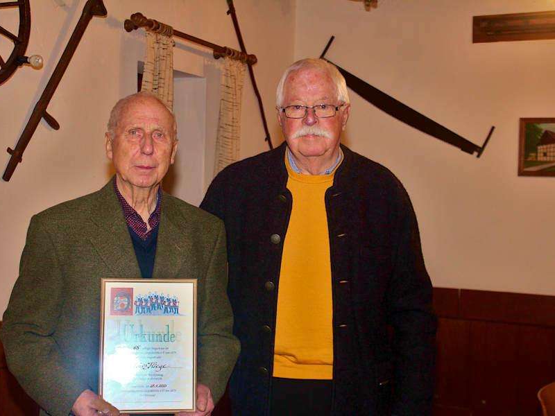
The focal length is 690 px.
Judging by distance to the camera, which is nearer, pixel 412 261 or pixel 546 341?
pixel 412 261

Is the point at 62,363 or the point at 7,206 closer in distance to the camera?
the point at 62,363

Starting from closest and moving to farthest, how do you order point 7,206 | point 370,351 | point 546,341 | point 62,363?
1. point 62,363
2. point 370,351
3. point 7,206
4. point 546,341

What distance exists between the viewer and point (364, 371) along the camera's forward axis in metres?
2.00

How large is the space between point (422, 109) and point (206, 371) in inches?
154

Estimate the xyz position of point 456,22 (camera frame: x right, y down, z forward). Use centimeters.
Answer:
(134, -138, 519)

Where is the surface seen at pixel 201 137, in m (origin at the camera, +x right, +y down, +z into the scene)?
(-0.49, -0.45, 4.44)

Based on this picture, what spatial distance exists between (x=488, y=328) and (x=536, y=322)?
1.12 feet

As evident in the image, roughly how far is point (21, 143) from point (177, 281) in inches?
57.5

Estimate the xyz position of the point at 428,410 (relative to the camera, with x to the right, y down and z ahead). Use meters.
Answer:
(0.45, 0.61, 2.08)

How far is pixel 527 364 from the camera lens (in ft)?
16.4

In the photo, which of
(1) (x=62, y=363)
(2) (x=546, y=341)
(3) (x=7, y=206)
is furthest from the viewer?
(2) (x=546, y=341)

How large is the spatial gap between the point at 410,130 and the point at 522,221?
1.06 metres

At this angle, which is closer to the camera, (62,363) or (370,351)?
(62,363)

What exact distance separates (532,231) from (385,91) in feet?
4.94

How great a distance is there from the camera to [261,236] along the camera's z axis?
2.03 m

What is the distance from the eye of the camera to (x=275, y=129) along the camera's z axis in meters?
5.36

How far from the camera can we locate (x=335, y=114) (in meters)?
2.04

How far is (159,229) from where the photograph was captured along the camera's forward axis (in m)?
1.81

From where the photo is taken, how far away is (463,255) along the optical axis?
5166mm

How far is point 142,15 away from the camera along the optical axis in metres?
3.51

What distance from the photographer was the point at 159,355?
5.46 ft

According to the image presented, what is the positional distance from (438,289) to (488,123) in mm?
1281
